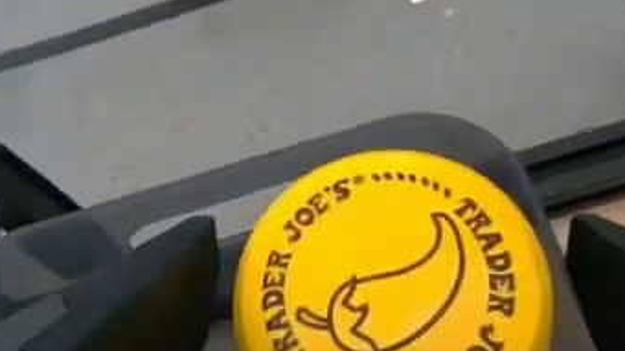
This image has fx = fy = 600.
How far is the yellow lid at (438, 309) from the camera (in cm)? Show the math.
Real size ≈ 4.5 cm
Opposite edges: (234, 309), (554, 309)
Apparent size = 554 - 234 = 320 px
Depth = focal length * real size / apparent size = 600 * 4.5 / 320 = 8.4 cm
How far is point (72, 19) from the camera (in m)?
1.629
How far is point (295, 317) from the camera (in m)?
0.084
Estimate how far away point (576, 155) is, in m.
0.197
